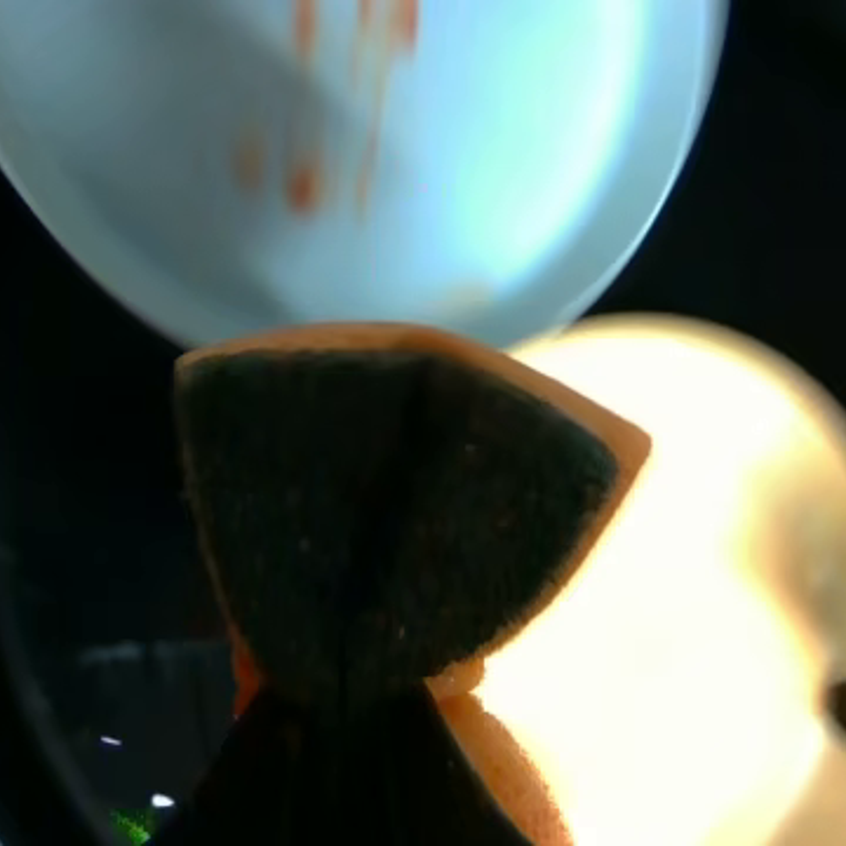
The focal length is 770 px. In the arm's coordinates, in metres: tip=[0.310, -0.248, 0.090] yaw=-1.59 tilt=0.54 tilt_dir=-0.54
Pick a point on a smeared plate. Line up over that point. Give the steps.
Smeared plate: at (334, 142)
Going straight down, the gripper lands at: (333, 694)
Gap right in the picture ~ 0.023 m
Gap up in the picture ~ 0.101 m
Picture right, in the arm's axes = (cos(yaw), sin(yaw)) = (cos(-1.59), sin(-1.59)) = (-0.019, -1.000)
Picture up, in the arm's axes = (-sin(yaw), cos(yaw)) = (1.000, -0.019)
Move = gap right * picture right + gap up * picture up = 0.023 * (-0.019, -1.000) + 0.101 * (1.000, -0.019) = (0.101, -0.025) m
New position = tip + move = (0.310, -0.248) + (0.101, -0.025) = (0.411, -0.273) m
Length of the move = sqrt(0.101**2 + (-0.025)**2) = 0.104 m
Already lined up (within 0.02 m)? 0.104 >= 0.02, so no
